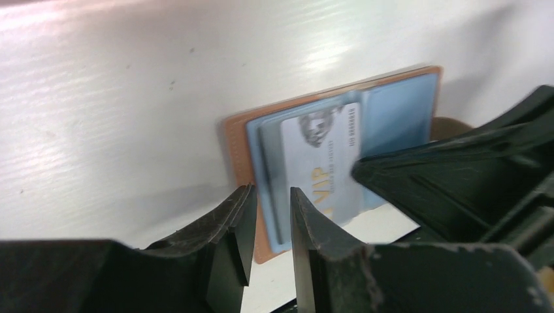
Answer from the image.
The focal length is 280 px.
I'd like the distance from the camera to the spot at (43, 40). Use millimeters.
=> approx. 105 mm
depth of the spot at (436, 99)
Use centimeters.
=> approx. 21.3 cm
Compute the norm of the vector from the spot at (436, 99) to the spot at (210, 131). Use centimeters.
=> approx. 17.0 cm
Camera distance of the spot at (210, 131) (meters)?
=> approx. 0.148 m
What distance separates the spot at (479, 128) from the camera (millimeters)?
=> approx. 175 mm
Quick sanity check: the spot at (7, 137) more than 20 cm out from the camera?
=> no
